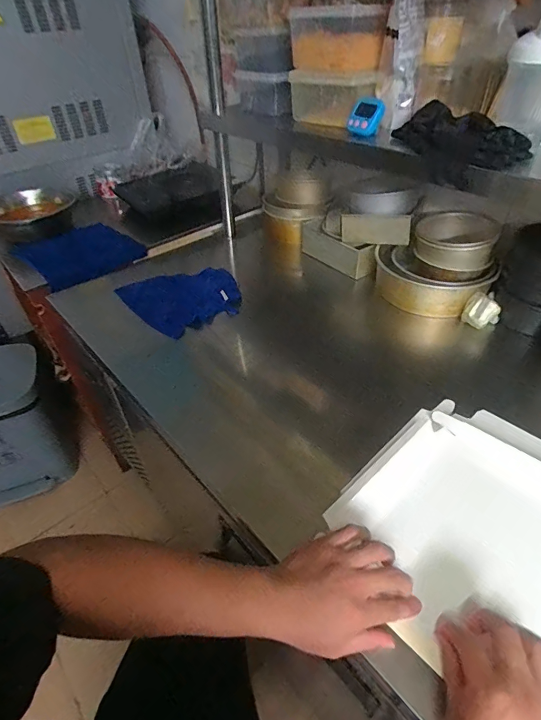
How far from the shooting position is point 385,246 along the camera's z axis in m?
0.918

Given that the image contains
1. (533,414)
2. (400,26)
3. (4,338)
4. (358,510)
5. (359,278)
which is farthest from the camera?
(4,338)

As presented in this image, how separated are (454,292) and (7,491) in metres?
1.504

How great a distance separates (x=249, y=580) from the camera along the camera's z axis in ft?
1.367

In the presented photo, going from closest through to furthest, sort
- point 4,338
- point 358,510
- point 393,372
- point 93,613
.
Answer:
point 93,613 → point 358,510 → point 393,372 → point 4,338

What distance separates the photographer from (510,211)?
84.3 centimetres

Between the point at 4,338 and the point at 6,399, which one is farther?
the point at 4,338

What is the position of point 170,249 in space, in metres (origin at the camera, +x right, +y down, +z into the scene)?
(-0.283, -0.311, 1.124)

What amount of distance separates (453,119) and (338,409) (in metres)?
0.841

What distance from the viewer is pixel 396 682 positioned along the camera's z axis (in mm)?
390

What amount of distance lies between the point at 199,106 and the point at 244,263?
55.6 cm

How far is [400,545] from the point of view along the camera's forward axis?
1.556ft

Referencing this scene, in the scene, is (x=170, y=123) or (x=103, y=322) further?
(x=170, y=123)

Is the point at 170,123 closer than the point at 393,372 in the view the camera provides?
No

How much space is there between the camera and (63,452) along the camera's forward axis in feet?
4.478

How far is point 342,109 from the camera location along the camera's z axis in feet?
2.523

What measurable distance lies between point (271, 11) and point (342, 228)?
0.439m

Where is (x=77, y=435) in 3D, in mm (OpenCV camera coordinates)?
(-655, 256, 1351)

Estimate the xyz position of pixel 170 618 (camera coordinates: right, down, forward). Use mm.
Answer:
(-101, 262, 404)

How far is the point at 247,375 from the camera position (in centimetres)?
155.8

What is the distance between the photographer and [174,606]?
16.05 inches

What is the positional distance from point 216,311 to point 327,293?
25.37 inches

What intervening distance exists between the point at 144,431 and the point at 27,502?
474mm
